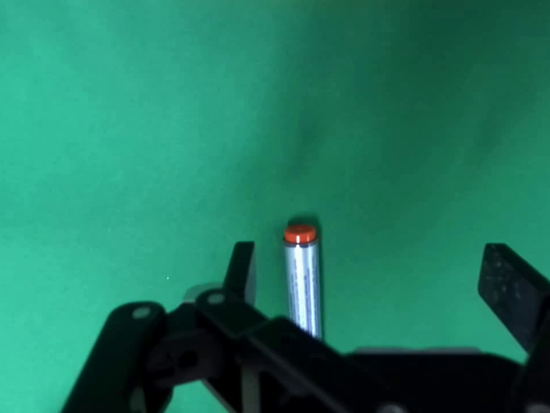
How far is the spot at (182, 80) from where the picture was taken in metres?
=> 0.22 metres
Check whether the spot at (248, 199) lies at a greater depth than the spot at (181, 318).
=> yes
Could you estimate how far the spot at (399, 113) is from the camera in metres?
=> 0.22 metres
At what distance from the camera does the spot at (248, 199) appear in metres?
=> 0.23 metres
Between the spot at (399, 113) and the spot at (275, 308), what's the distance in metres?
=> 0.13 metres
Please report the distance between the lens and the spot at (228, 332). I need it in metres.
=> 0.10 metres
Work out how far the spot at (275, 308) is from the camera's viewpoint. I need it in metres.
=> 0.25 metres
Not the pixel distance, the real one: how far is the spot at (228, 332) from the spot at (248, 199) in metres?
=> 0.14 metres
